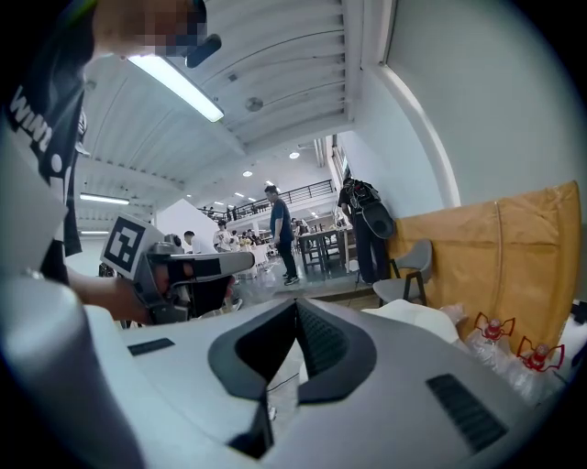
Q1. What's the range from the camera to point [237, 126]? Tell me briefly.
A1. Maybe 1.74 m.

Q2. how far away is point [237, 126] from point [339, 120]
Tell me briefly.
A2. approx 1.64 m

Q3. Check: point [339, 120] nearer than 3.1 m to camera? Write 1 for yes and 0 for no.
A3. 1

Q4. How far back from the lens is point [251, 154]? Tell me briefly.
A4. 2.22 m, roughly.

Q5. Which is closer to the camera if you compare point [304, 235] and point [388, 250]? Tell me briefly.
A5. That would be point [388, 250].

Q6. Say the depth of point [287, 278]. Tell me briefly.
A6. Looks like 2.53 m.

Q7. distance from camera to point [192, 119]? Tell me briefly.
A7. Looks like 1.30 m.

